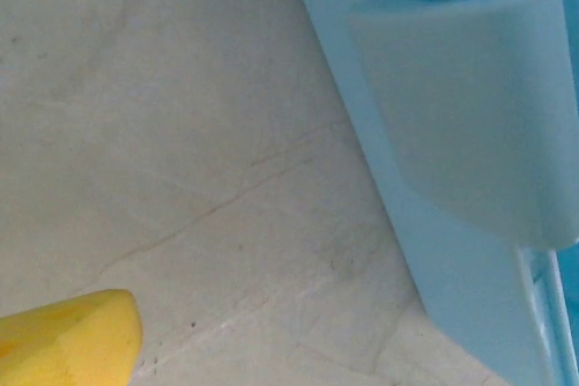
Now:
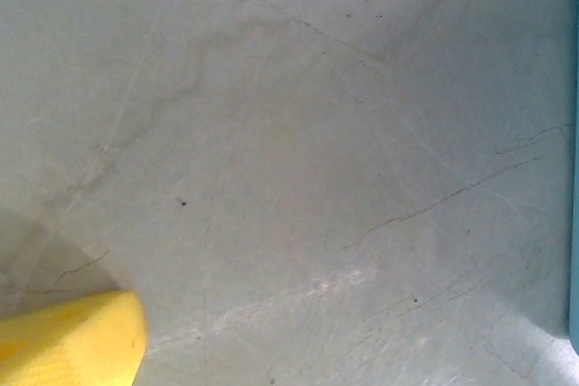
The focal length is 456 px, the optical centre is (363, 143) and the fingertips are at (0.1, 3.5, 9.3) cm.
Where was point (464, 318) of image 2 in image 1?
[266, 331]
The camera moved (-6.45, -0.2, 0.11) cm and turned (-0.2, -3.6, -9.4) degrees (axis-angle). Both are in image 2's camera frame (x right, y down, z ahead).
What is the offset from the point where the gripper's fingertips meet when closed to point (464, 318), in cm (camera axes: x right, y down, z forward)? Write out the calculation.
In image 1: (266, 331)
Lens distortion: small
Corrected for the turn = (266, 331) rotated by (0.2, 3.6, 9.4) degrees = (267, 311)
Disparity in x = 267 - 464 = -197 px
Pixels from centre = 267 - 363 = -96 px
Depth = (focal length × move right - pixels from centre × move ahead) / disparity = (456 × (-6.45) - (-96) × 0.11) / (-197) = (-2941.2 - (-10.56)) / (-197) = -2930.64 / (-197) = 14.9 cm
Right of the camera = (x - centre x) × depth / focal length = (464 - 363) × 14.9 / 456 = 3.3 cm
Down from the camera = (y - centre y) × depth / focal length = (318 - 143) × 14.9 / 456 = 5.7 cm
Offset = (right, down, depth) - fingertips = (3.3, 5.7, 14.9) - (0.1, 3.5, 9.3) = (3.2, 2.2, 5.6) cm
Between the fingers? no
